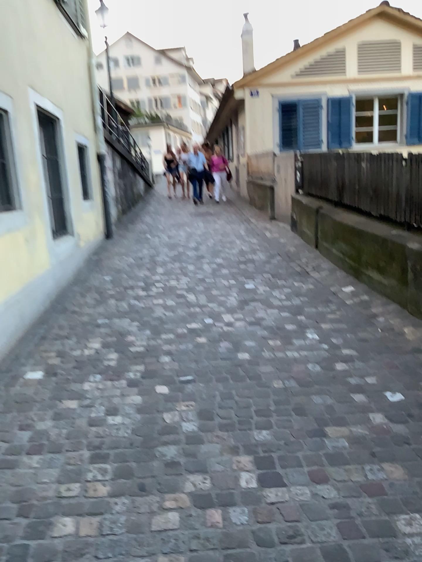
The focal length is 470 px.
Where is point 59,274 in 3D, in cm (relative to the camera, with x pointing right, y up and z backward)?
(-148, 0, -458)

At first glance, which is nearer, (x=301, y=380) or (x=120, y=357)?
(x=301, y=380)

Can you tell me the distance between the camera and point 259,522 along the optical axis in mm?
1755

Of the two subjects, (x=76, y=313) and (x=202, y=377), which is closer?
(x=202, y=377)

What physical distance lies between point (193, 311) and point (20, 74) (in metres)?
2.47

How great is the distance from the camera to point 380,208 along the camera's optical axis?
14.6ft

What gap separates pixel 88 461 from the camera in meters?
2.13

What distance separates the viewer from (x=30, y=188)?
13.0 ft

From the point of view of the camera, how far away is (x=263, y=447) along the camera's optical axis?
2.21 meters

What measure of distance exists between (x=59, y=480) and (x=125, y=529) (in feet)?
1.41

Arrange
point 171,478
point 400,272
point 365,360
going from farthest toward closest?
point 400,272
point 365,360
point 171,478

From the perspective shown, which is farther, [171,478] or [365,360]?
[365,360]

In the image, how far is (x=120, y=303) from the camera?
4.48 meters

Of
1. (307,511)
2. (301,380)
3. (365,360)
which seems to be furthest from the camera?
(365,360)

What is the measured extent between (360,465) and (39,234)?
125 inches

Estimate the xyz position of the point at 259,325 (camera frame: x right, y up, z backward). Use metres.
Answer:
(0.41, -0.41, -3.84)

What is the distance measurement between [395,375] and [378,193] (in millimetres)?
2143

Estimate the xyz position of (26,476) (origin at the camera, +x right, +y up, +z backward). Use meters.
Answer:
(-0.80, -0.88, -2.03)

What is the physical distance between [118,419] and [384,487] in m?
1.33

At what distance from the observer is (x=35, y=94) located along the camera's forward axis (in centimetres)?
432

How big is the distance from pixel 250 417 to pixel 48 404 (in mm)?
1146

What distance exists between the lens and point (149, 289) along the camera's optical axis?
490 cm

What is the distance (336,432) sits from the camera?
7.65 ft
